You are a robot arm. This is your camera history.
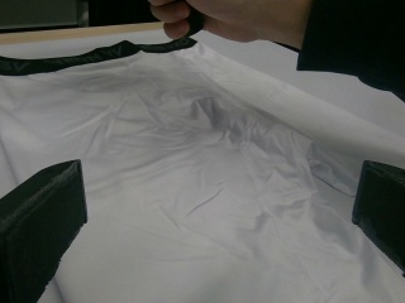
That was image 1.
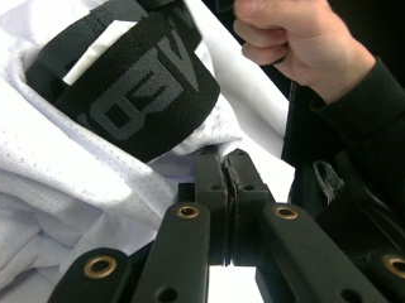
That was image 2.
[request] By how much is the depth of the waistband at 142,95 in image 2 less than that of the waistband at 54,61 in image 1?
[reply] 245 millimetres
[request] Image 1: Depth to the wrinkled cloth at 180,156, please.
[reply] About 248 millimetres
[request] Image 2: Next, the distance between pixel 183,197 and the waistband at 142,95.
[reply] About 34 millimetres
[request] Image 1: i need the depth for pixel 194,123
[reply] About 295 millimetres
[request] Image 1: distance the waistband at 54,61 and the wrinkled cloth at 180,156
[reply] About 212 millimetres
